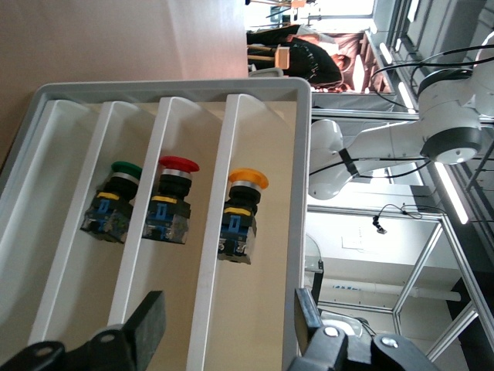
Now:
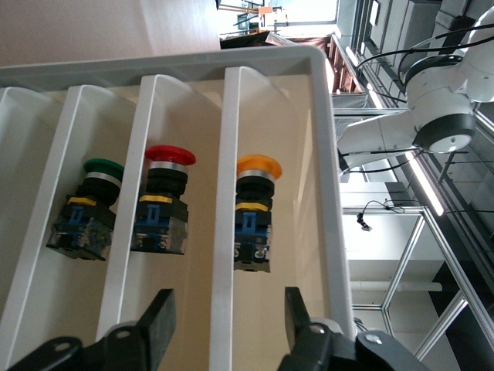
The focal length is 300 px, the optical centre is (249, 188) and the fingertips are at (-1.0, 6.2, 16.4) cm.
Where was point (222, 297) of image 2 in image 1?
[206, 279]
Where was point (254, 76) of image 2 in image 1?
[251, 101]
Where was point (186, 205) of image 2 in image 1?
[189, 204]
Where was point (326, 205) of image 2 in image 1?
[293, 214]
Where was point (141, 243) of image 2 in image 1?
[151, 233]
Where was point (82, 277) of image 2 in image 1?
[105, 255]
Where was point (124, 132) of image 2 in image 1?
[146, 138]
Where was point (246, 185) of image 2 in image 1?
[237, 193]
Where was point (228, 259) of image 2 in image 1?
[213, 251]
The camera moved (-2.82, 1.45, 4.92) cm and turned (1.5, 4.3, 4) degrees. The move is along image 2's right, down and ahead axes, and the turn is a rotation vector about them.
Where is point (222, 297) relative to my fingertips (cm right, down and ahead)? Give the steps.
Match in image 1: (206, 279)
Lens distortion: small
With the camera's turn undone = (206, 279) rotated by (-1.5, -4.3, -4) degrees = (189, 293)
Shift in x = 189 − 222 = -33 px
Pixels from centre = 189 − 249 = -60 px
Depth = (focal length × move right − pixels from centre × move ahead) ÷ shift = (300 × (-2.82) − (-60) × 4.92) ÷ (-33) = (-846 − (-295.2)) ÷ (-33) = -550.8 ÷ (-33) = 16.7 cm
Right of the camera = (x − centre x) × depth ÷ focal length = (222 − 249) × 16.7 ÷ 300 = -1.5 cm
Down from the camera = (y − centre y) × depth ÷ focal length = (297 − 188) × 16.7 ÷ 300 = 6.1 cm
Offset = (right, down, depth) − fingertips = (-1.5, 6.1, 16.7) − (-1.0, 6.2, 16.4) = (-0.5, -0.1, 0.3) cm
Between the fingers? yes
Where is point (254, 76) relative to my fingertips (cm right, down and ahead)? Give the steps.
Match in image 1: (251, 101)
Lens distortion: small
With the camera's turn undone = (251, 101) rotated by (-1.5, -4.3, -4) degrees = (223, 110)
Shift in y = 110 − 76 = 34 px
Pixels from centre = 110 − 188 = -78 px
Depth = (focal length × move down − pixels from centre × move ahead) ÷ shift = (300 × 1.45 − (-78) × 4.92) ÷ 34 = (435 − (-383.76)) ÷ 34 = 818.76 ÷ 34 = 24.1 cm
Right of the camera = (x − centre x) × depth ÷ focal length = (254 − 249) × 24.1 ÷ 300 = 0.4 cm
Down from the camera = (y − centre y) × depth ÷ focal length = (76 − 188) × 24.1 ÷ 300 = -9.0 cm
Offset = (right, down, depth) − fingertips = (0.4, -9.0, 24.1) − (-1.0, 6.2, 16.4) = (1.4, -15.2, 7.7) cm
Between the fingers? no
